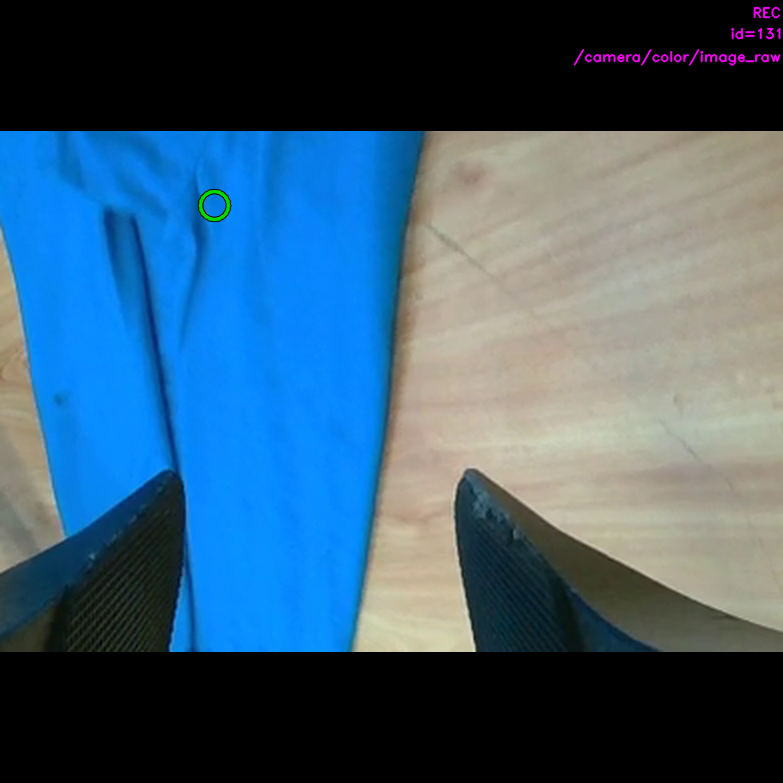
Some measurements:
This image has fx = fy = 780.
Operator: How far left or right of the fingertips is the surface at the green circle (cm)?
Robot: left 4.2 cm
